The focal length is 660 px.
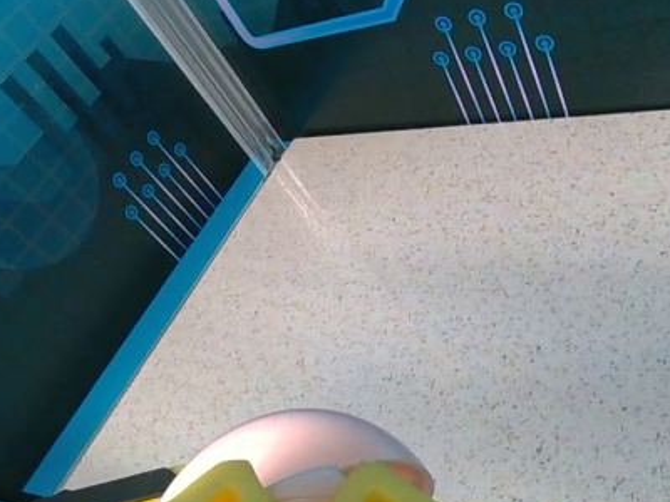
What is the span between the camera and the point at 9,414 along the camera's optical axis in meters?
0.703

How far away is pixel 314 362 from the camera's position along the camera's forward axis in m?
0.618

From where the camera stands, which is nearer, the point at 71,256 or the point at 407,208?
the point at 407,208

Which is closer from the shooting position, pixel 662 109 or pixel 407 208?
pixel 662 109

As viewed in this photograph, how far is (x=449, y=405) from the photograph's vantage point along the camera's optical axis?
0.519m

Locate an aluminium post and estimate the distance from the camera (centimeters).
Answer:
[161, 32], 81.5 centimeters

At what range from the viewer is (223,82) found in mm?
876

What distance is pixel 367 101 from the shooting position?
2.626 ft

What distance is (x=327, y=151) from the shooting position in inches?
33.62

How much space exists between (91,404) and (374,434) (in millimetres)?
730

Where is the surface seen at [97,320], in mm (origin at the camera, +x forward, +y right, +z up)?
(782, -289, -85)

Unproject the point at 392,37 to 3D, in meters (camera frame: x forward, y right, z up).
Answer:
(0.706, 0.061, 0.227)

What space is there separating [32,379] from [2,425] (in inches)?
2.31

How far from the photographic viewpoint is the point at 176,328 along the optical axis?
0.756 metres

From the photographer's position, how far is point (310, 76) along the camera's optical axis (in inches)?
32.03

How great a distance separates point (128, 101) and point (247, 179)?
0.204 meters

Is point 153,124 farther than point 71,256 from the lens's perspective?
Yes

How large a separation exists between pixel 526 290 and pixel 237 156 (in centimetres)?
51.4
